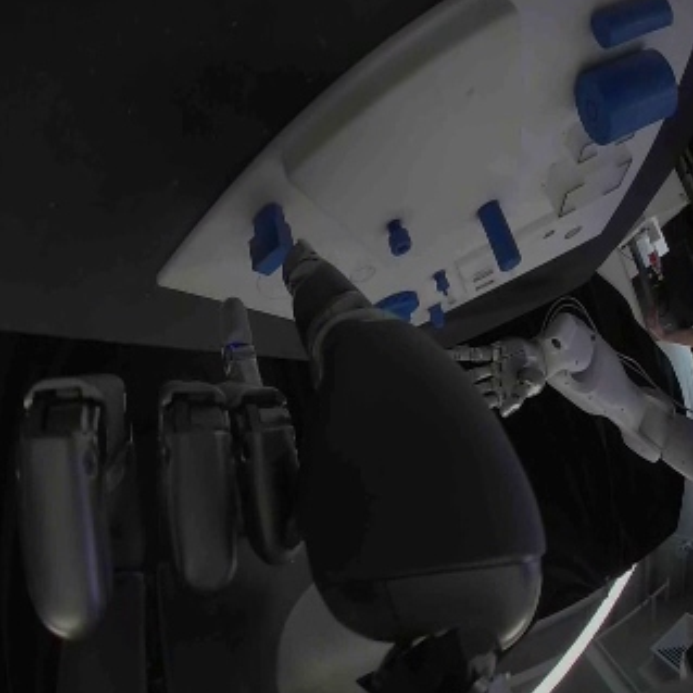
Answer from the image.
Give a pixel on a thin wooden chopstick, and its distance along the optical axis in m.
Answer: thin wooden chopstick not found
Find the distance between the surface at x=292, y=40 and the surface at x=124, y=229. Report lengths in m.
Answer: 0.115 metres
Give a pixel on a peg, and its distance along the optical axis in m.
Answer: x=270, y=233, 0.138 metres
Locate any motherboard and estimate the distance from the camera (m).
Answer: not in the image
